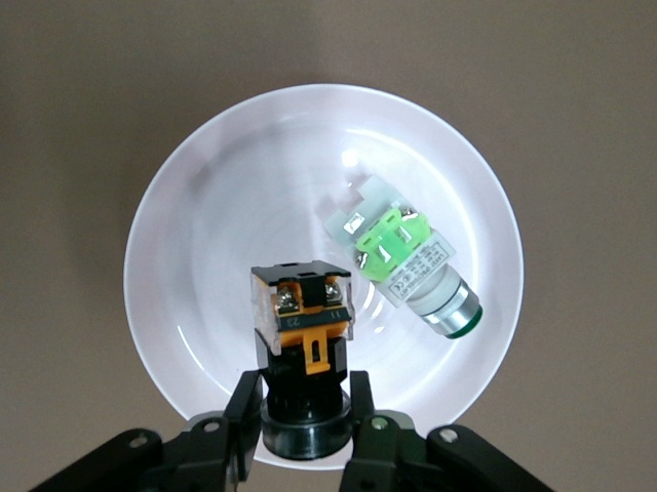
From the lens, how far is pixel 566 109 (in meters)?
0.194

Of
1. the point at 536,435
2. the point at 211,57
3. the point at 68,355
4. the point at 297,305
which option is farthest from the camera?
the point at 536,435

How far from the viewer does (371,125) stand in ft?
0.593

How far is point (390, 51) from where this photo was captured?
18.3 cm

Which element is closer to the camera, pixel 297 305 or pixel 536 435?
pixel 297 305

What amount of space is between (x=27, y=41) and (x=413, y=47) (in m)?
0.171

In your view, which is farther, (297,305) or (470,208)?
(470,208)

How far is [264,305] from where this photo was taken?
0.427ft

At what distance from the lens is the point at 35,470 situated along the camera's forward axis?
0.209 m

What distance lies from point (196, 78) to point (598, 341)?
25.1 centimetres

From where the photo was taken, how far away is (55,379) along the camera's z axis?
20.1cm

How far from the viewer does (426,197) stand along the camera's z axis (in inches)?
7.54

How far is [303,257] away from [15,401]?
16.5 centimetres

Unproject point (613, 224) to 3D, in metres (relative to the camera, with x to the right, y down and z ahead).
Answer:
(0.149, -0.012, 0.207)

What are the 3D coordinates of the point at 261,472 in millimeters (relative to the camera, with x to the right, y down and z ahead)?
(-39, 125, 219)

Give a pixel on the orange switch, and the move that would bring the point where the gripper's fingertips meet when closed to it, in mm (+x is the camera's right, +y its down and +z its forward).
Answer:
[304,317], offset (3, -38, -42)

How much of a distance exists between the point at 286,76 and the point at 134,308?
0.126 metres

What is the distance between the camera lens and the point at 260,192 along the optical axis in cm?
18.8
